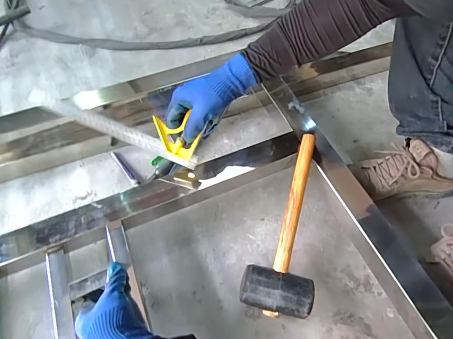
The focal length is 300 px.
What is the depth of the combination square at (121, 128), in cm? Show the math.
Endpoints: (29, 93), (197, 163)
Actual size ≈ 30.7 cm
Size in pixels = √((197 − 29)² + (163 − 93)²) = 182 px
Depth = focal length × actual size / size in pixels = 300 × 30.7 / 182 = 50.6 cm
